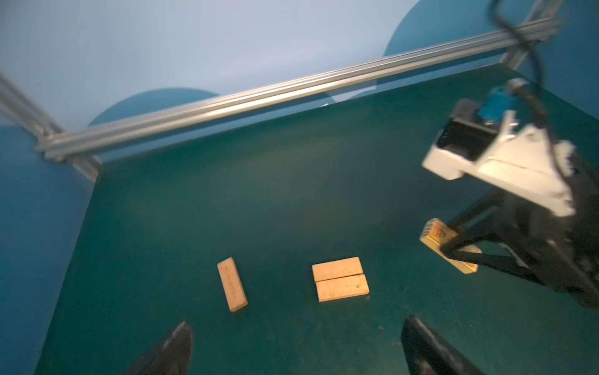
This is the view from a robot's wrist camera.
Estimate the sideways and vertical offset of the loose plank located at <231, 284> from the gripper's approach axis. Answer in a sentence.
The alignment correction needed for the loose plank located at <231, 284> in the gripper's frame is 94 mm left and 158 mm down.
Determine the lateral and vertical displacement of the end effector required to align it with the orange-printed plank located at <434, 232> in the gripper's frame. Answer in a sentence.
The sideways and vertical offset from the gripper's axis to the orange-printed plank located at <434, 232> is 156 mm right and 40 mm down.
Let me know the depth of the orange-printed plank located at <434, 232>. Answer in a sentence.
From where the picture was taken, the orange-printed plank located at <434, 232> is about 231 mm away.
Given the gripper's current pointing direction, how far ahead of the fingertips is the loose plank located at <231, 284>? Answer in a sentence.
Projected onto the approach axis, the distance from the fingertips to the loose plank located at <231, 284> comes to 179 mm.
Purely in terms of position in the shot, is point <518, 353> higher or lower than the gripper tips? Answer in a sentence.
Point <518, 353> is lower in the shot.
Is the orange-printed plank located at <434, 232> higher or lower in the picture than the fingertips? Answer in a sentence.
The orange-printed plank located at <434, 232> is higher in the picture.
